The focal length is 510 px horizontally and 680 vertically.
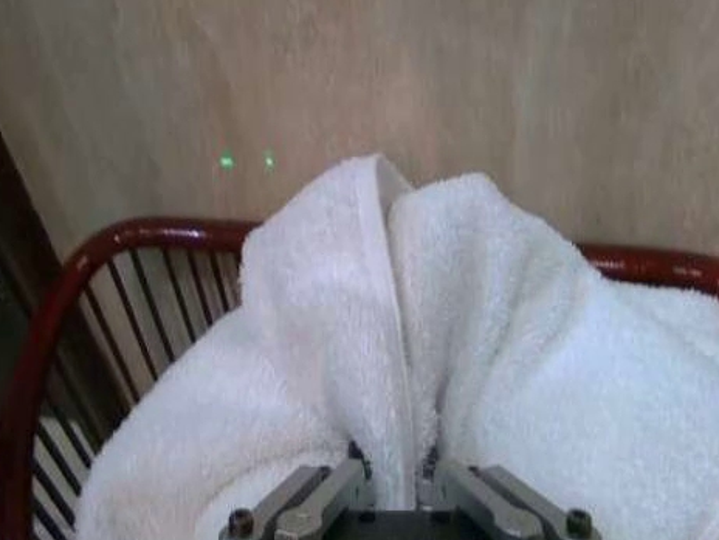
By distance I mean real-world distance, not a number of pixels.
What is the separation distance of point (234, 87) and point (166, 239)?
0.297 ft

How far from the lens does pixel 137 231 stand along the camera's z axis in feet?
1.02

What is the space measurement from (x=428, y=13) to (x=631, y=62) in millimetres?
95

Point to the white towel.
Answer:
(484, 373)

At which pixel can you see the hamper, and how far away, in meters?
(113, 311), 0.361 meters

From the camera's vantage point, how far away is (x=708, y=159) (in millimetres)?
244

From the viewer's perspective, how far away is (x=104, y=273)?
333 mm

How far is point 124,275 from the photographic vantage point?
1.086 ft

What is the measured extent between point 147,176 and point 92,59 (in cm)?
5.6

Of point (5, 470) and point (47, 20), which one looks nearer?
point (5, 470)

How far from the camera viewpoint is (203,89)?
0.887ft

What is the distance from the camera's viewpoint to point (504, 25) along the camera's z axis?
230 millimetres

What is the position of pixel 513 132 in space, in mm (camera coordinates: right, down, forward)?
(78, -52, 255)

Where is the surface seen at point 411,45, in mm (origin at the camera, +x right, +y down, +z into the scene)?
(25, -80, 241)

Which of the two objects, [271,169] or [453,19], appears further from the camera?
[271,169]

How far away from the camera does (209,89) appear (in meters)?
0.27

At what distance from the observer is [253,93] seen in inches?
10.54

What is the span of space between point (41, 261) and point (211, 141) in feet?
0.56
